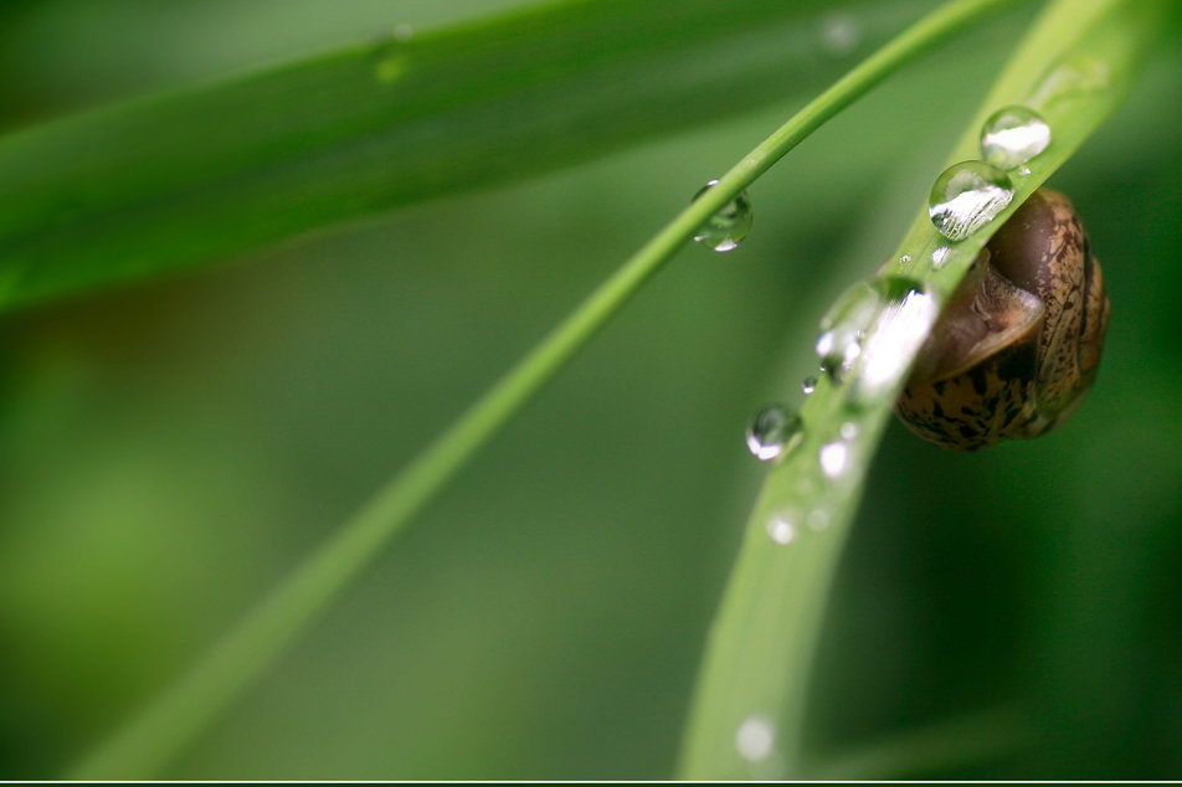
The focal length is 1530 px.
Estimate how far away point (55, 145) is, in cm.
9.8
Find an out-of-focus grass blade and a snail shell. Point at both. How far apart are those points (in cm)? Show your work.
Out-of-focus grass blade: pixel (469, 99), depth ≈ 9.6 cm
Snail shell: pixel (1015, 337), depth ≈ 8.6 cm
Offset across the image ≈ 3.5 cm
Depth offset = 9.6 - 8.6 = 1.0 cm
Distance = √(offset across the image² + depth offset²) = √(3.5² + 1.0²) = 3.6 cm
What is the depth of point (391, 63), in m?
0.095
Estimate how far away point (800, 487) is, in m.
0.071
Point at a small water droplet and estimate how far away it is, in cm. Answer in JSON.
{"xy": [844, 329], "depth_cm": 7.4}
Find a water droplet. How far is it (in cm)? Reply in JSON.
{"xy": [893, 345], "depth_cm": 7.3}
